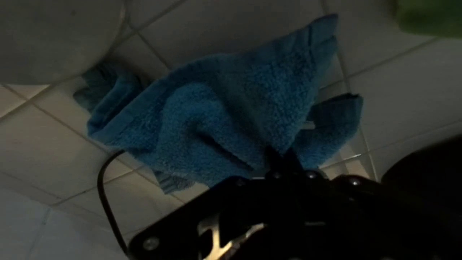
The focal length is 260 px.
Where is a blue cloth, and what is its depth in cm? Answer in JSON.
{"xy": [209, 137], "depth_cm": 17.7}
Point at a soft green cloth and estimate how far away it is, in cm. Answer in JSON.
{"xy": [428, 17], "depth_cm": 14.1}
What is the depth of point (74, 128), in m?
0.231
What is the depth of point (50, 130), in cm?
23.1
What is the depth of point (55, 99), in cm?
20.8
